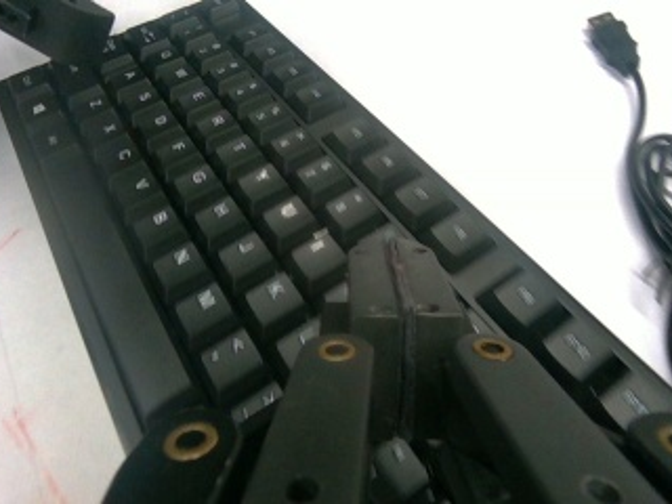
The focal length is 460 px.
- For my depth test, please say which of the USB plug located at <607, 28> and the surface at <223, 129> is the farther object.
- The USB plug located at <607, 28>.
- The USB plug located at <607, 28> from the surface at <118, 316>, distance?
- 10.3in.
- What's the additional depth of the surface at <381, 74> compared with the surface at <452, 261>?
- 3.4in.
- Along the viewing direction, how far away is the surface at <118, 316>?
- 5.5in.
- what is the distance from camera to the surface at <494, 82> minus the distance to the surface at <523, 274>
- 3.3in.
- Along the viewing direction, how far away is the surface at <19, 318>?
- 6.3in.
